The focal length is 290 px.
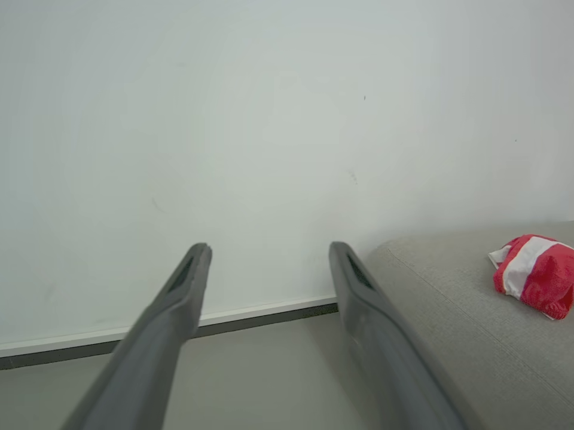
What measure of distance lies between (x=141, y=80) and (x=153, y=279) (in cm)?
38.5

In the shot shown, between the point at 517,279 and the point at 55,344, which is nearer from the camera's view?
the point at 517,279

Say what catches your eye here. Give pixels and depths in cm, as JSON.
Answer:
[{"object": "dark skirting strip", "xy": [271, 318], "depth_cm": 79.7}]

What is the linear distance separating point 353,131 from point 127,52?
44.4 cm

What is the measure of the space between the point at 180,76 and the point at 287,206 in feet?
1.089

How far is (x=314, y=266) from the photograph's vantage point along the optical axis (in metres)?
0.776

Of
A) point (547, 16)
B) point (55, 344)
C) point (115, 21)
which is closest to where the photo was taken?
point (115, 21)

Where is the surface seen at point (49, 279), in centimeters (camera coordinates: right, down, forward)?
(-44.8, 12.1, 50.3)

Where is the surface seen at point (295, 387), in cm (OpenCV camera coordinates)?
(2.0, 39.3, 64.9)

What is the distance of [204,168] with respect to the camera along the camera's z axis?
0.542 m

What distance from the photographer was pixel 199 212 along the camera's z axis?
1.889 ft

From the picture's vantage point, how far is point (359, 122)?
2.098 feet

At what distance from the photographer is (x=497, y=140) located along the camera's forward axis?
84.3cm

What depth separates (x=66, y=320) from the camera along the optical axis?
21.67 inches

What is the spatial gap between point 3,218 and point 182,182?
0.977 feet

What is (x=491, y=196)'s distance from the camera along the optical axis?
0.952m

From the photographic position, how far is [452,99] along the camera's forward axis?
0.714 m

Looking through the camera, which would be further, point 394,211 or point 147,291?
point 394,211
